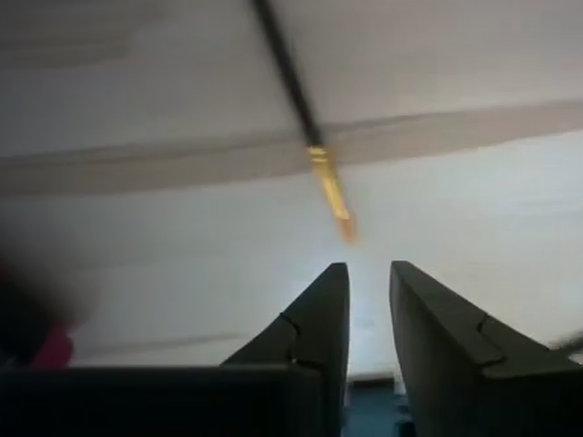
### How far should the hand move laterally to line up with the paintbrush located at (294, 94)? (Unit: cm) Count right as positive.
-2.3

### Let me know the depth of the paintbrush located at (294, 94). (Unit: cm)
12.8

